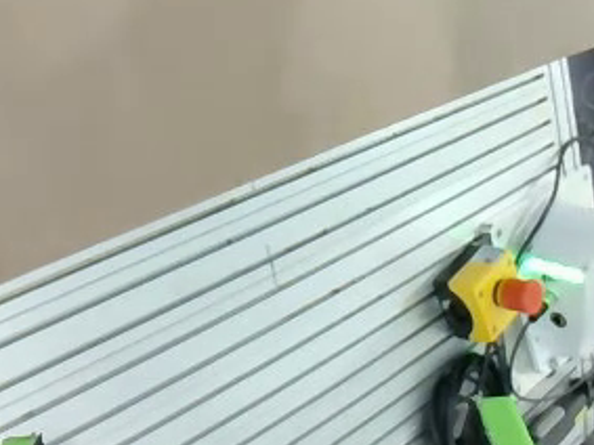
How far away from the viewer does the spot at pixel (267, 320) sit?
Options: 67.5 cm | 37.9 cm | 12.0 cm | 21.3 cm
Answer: 67.5 cm
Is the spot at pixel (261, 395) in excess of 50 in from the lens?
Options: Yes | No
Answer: No
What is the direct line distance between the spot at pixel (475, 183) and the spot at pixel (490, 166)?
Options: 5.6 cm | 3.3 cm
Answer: 3.3 cm
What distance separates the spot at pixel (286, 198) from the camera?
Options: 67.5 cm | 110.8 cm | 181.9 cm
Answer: 67.5 cm
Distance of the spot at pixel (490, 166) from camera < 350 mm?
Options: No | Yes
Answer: No
